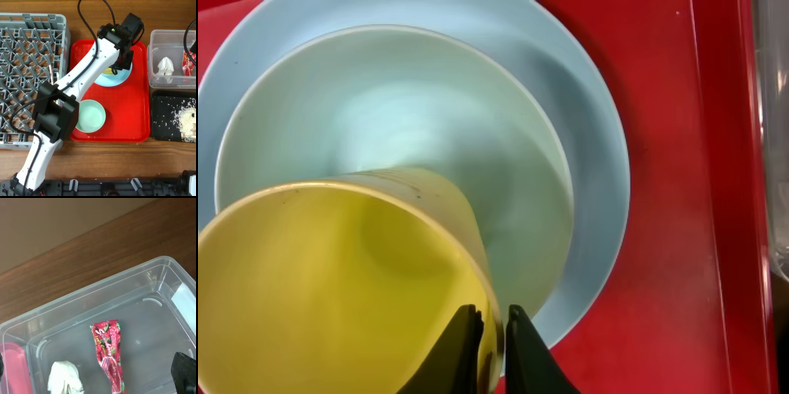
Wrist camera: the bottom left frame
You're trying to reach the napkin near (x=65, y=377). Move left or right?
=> Left.
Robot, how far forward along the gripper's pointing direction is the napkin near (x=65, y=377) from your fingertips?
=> 13.6 cm.
